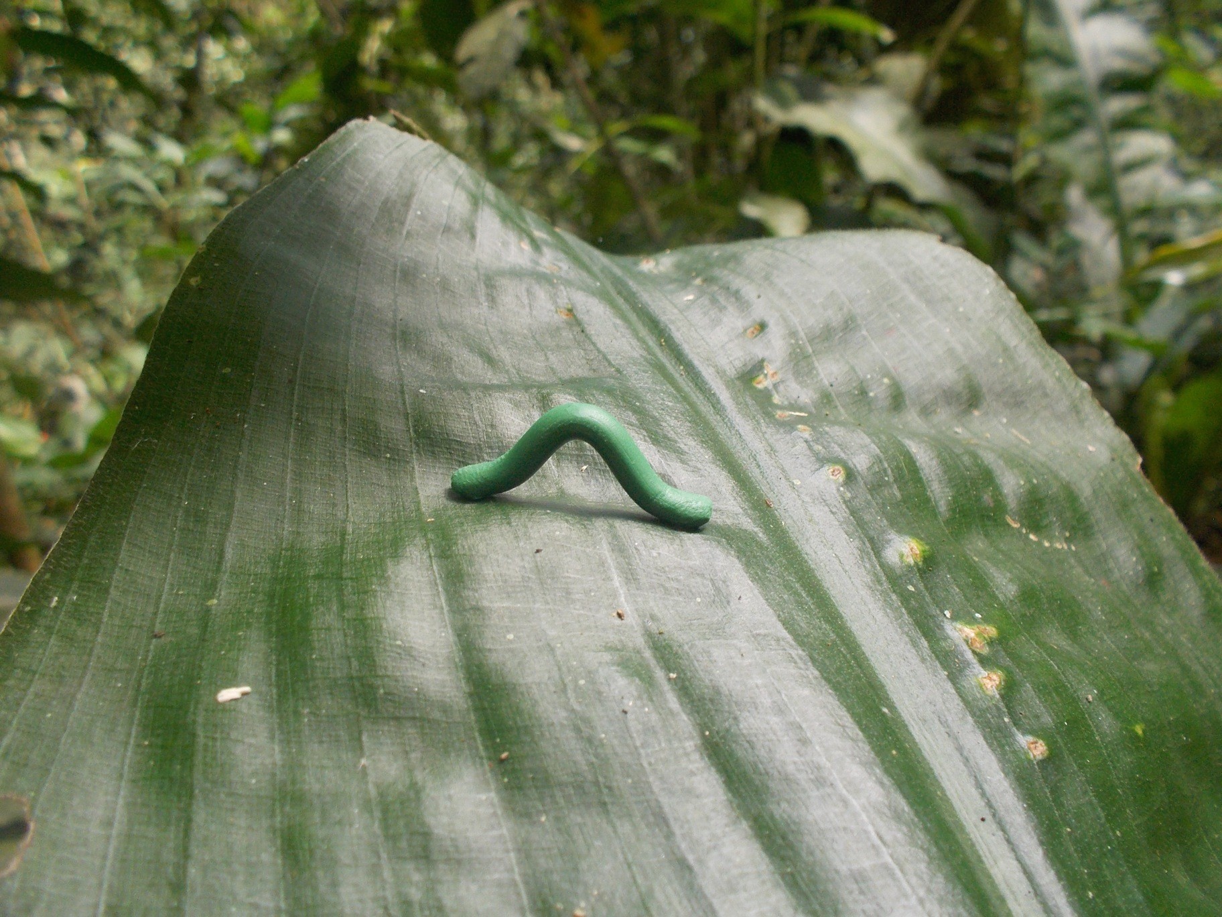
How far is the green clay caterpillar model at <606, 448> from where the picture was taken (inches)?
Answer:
3.9 in from the camera.
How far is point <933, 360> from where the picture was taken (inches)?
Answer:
5.1 in from the camera.
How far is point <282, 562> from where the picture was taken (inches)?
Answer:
3.6 in from the camera.
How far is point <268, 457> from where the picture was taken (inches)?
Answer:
3.8 in from the camera.
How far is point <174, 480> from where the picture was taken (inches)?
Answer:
3.7 in from the camera.
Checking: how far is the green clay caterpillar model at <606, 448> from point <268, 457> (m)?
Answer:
I get 0.034 m.
